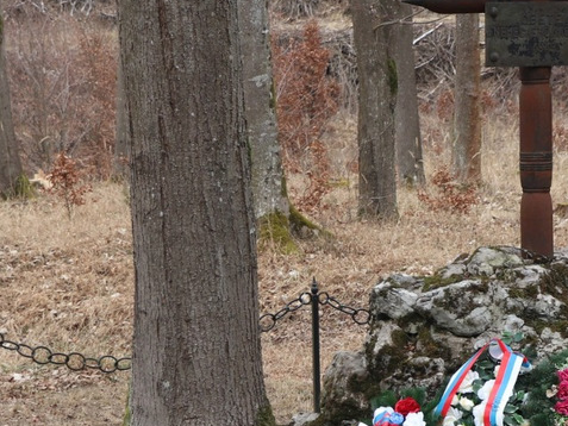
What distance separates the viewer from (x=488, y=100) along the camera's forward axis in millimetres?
26970

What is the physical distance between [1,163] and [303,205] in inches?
164

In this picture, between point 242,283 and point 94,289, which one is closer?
point 242,283

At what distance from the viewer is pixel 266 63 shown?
46.5 ft

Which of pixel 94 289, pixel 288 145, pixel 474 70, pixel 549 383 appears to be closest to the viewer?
pixel 549 383

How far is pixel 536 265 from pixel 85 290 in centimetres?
638

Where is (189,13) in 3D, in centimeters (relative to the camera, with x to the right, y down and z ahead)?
(-52, -110, 739)

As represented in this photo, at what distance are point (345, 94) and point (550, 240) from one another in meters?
19.4

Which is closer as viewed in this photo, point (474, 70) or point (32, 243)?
point (32, 243)

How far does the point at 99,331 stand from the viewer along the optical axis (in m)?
12.5

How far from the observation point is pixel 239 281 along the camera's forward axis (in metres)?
7.55

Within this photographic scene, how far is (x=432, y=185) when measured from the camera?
64.0 ft

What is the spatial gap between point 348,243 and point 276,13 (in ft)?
64.9

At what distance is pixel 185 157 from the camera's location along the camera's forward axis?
7.41 m

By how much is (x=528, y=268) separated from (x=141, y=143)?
2433 mm

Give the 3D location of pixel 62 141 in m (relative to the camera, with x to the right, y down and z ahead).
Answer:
(-3.78, -1.22, 22.87)

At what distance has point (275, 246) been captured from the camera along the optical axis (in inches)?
564

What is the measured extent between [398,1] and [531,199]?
9626mm

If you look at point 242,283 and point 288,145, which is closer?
point 242,283

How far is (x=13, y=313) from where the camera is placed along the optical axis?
12.9 meters

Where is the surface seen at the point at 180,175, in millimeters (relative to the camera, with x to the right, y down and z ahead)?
(-574, -207, 7409)

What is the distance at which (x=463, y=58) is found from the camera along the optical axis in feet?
61.3

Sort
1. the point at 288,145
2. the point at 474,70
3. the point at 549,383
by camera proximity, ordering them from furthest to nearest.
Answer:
the point at 288,145
the point at 474,70
the point at 549,383
